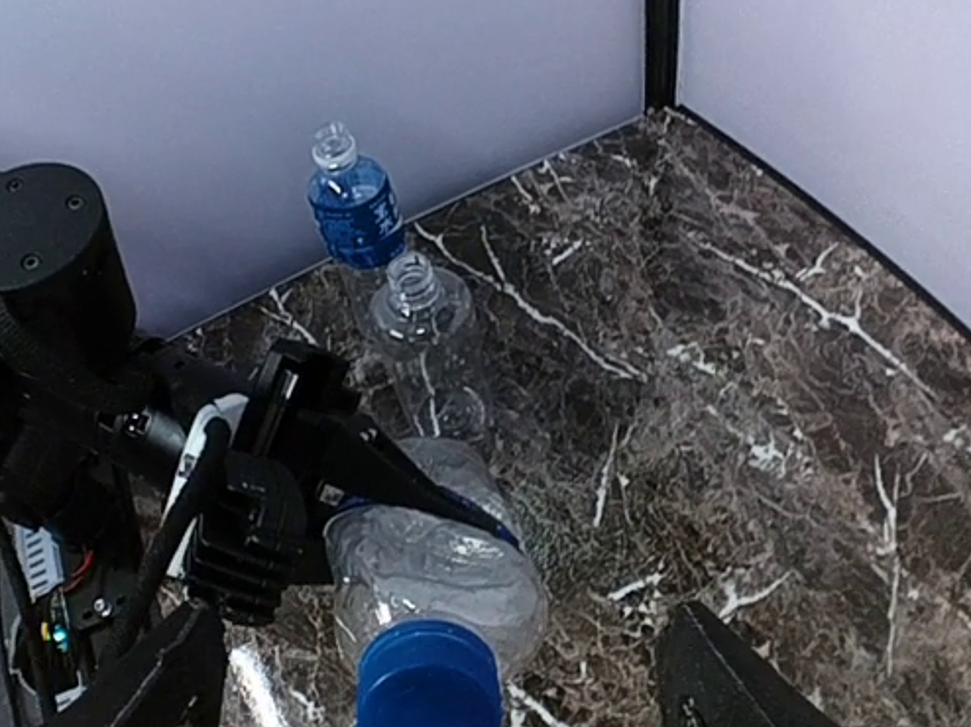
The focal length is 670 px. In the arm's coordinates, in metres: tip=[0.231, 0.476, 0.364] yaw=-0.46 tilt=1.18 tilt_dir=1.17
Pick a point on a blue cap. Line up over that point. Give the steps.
Blue cap: pixel (431, 700)
Where the gripper would land: (474, 682)
Error right in the image: about -0.008 m
Error up in the image: about -0.004 m
Image right, in the arm's axes = (cos(yaw), sin(yaw)) = (cos(-0.46), sin(-0.46)) = (0.896, -0.444)
Image up, in the arm's axes = (-sin(yaw), cos(yaw)) = (0.444, 0.896)
Move = error right * image right + error up * image up = -0.008 * (0.896, -0.444) + (-0.004) * (0.444, 0.896) = (-0.009, 0.000) m
Target = tip + move = (0.231, 0.476) + (-0.009, 0.000) = (0.222, 0.476) m
Length of the move = sqrt((-0.009)^2 + 0.000^2) = 0.009 m
Lined up to begin with (within 0.02 m)? 0.009 < 0.02, so yes
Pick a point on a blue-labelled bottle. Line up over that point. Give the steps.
Blue-labelled bottle: pixel (352, 199)
Where the gripper would land: (474, 682)
Error right in the image: about -0.095 m
Error up in the image: about 0.352 m
Image right, in the arm's axes = (cos(yaw), sin(yaw)) = (cos(-0.46), sin(-0.46)) = (0.896, -0.444)
Image up, in the arm's axes = (-sin(yaw), cos(yaw)) = (0.444, 0.896)
Move = error right * image right + error up * image up = -0.095 * (0.896, -0.444) + 0.352 * (0.444, 0.896) = (0.071, 0.358) m
Target = tip + move = (0.231, 0.476) + (0.071, 0.358) = (0.302, 0.834) m
Length of the move = sqrt(0.071^2 + 0.358^2) = 0.365 m
Lined up to begin with (within 0.02 m)? 0.365 >= 0.02, so no
